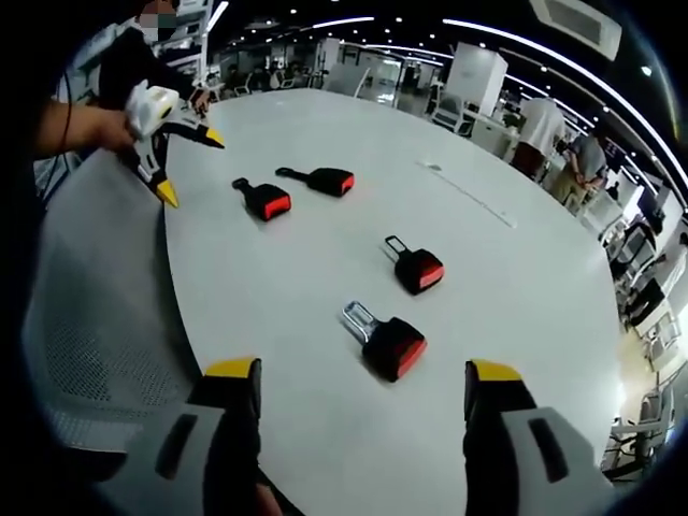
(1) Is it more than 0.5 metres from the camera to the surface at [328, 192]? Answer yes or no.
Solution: No.
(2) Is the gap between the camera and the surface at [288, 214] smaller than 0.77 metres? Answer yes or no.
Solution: Yes.
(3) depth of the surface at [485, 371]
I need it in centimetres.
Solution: About 7.3 centimetres.
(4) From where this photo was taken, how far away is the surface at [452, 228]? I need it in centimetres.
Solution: About 36.1 centimetres.
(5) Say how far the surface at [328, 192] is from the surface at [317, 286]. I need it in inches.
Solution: About 7.4 inches.
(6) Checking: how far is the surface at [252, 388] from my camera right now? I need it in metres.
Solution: About 0.069 metres.
